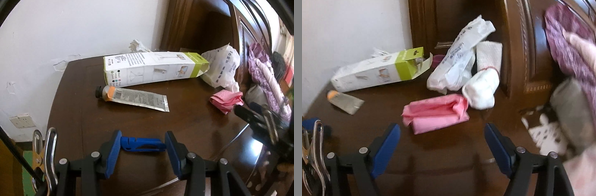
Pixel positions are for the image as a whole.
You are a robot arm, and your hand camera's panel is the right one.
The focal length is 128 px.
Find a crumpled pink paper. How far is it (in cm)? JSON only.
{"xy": [436, 116], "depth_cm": 13.2}
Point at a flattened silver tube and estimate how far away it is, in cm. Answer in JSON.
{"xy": [345, 103], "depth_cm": 18.9}
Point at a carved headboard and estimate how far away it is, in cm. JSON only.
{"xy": [521, 38], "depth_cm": 18.9}
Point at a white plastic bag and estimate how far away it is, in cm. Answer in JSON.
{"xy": [459, 60], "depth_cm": 16.5}
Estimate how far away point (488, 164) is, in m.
0.12
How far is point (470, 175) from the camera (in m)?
0.11
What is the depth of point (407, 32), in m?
0.33
